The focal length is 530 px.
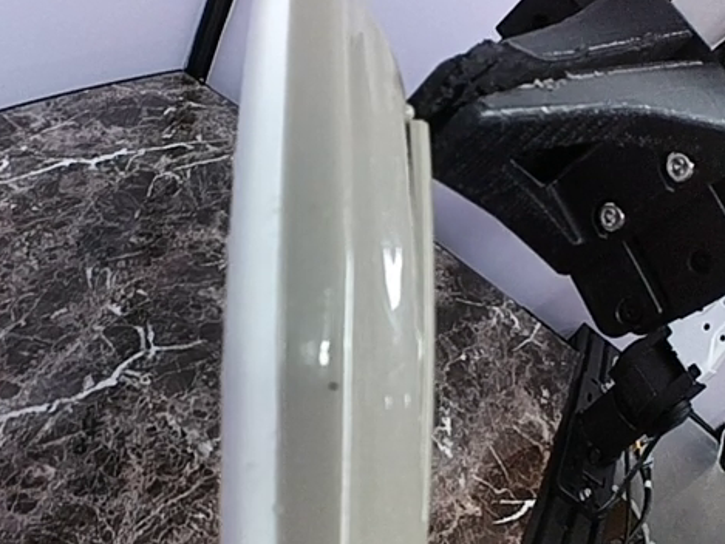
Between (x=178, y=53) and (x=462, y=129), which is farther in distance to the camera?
(x=178, y=53)

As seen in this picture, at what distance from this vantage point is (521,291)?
723 millimetres

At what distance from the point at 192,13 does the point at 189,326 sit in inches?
22.41

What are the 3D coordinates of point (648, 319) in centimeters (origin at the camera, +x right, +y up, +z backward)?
(7.7, -1.2, -12.9)

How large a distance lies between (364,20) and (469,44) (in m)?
0.64

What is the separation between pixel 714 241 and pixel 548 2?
80mm

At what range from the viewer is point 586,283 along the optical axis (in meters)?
0.14

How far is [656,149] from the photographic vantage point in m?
0.09

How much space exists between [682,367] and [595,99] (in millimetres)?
429

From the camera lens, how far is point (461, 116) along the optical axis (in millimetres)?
73

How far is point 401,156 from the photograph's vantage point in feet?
0.23

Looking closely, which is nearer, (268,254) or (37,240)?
(268,254)

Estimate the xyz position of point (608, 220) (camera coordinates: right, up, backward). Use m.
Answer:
(0.059, 0.012, -0.118)

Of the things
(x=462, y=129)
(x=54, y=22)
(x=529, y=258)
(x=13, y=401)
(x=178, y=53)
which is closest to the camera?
(x=462, y=129)

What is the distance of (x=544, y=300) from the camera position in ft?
2.33

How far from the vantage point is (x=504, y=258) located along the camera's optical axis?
2.359 ft

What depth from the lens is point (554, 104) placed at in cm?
7.5

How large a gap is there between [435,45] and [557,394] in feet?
1.52

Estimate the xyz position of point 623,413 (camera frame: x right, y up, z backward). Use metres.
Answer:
(0.257, -0.135, -0.464)

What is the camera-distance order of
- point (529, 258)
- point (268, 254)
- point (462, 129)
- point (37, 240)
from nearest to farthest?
point (268, 254)
point (462, 129)
point (37, 240)
point (529, 258)

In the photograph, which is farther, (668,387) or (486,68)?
(668,387)

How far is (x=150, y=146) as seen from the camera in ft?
1.87

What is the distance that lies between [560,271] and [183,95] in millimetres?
688
